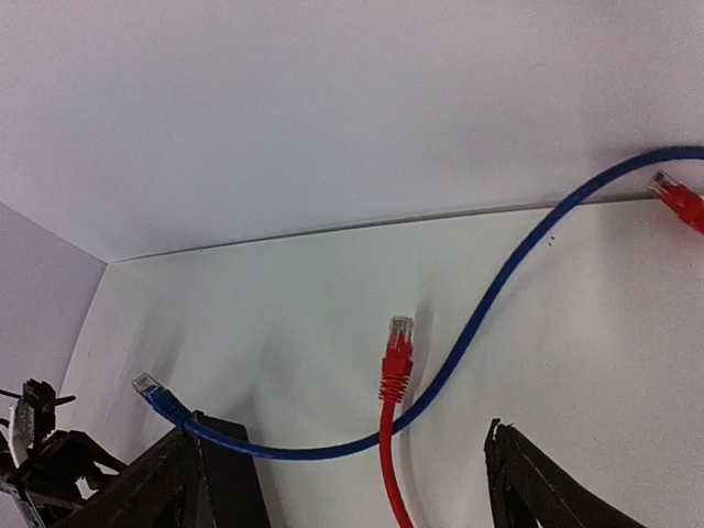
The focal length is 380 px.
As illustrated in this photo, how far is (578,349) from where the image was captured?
14.9 centimetres

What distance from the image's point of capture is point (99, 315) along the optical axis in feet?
2.004

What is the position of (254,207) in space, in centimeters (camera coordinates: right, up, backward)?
(-7.5, 4.8, -30.8)

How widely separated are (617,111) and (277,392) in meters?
0.260

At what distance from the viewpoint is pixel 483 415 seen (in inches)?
6.46

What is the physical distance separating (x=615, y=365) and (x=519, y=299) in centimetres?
6.1

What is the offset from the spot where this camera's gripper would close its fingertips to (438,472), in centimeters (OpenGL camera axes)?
(4.7, -5.0, -6.9)

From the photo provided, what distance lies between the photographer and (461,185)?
21.1 cm

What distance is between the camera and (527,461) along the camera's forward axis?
7.2 cm

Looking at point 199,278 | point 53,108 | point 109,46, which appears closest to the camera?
point 109,46

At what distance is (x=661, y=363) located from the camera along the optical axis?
121 millimetres

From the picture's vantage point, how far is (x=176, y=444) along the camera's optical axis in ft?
0.272

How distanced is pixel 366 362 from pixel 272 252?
0.500 ft

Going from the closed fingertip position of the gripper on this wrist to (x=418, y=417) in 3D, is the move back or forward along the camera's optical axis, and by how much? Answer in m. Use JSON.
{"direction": "forward", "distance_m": 0.090}

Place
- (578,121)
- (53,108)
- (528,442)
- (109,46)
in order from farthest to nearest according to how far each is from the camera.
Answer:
(53,108) → (109,46) → (578,121) → (528,442)

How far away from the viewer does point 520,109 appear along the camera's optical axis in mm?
146

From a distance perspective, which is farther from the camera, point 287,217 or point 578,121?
point 287,217

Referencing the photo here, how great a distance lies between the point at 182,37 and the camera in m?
0.153

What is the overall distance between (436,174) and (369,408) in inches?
5.47

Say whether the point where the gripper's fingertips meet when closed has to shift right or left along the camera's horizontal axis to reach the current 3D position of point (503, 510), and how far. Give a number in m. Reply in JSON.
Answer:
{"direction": "right", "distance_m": 0.042}

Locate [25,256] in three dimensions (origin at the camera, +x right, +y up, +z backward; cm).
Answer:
(-67.2, 1.7, -60.4)

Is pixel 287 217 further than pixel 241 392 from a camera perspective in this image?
Yes

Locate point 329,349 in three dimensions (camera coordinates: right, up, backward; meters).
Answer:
(-0.010, -0.055, -0.242)

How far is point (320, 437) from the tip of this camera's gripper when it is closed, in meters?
0.132

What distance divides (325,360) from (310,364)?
1.2 centimetres

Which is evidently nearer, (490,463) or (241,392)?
(490,463)

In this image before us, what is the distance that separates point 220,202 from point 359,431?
0.221 m
